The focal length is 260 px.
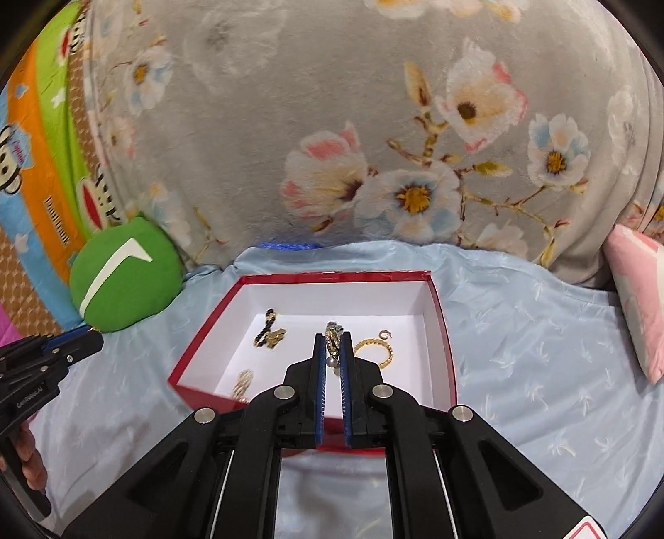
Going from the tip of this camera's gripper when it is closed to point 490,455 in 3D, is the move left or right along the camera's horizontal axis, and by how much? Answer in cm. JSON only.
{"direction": "right", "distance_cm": 3.9}

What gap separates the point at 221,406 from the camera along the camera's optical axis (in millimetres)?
233

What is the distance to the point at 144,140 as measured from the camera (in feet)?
1.34

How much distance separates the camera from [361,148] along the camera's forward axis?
15.86 inches

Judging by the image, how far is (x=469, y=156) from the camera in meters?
0.37

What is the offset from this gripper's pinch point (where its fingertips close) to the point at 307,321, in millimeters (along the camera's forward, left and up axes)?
(323, 48, -40)

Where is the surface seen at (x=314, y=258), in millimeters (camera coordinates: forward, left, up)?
(520, 38, 40)

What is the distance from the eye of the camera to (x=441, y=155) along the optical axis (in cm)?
37.9

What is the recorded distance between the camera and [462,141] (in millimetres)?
352

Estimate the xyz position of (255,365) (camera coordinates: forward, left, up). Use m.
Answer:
(0.377, 0.123, -0.137)

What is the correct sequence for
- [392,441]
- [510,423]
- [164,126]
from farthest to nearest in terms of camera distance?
[164,126]
[510,423]
[392,441]

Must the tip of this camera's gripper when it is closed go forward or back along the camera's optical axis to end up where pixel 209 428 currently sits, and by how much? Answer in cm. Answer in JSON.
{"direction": "back", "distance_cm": 7.4}

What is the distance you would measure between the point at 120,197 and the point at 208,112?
16.55 inches

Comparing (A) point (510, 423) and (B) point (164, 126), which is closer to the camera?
(A) point (510, 423)

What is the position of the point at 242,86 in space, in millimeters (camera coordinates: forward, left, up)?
(337, 159, 336)

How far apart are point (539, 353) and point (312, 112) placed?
0.55m

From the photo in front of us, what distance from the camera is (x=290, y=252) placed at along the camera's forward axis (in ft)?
1.71

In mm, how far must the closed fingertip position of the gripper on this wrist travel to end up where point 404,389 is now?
232

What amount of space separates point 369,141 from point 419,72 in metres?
0.15

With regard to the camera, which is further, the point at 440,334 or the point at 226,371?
the point at 226,371

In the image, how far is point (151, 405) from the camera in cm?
30.5

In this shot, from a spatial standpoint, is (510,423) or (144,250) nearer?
(510,423)

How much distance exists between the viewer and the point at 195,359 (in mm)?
308

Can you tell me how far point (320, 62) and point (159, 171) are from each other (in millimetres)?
428

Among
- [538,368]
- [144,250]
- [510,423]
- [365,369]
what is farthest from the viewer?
[144,250]

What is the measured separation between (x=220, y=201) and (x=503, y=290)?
0.60 m

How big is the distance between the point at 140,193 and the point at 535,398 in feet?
3.04
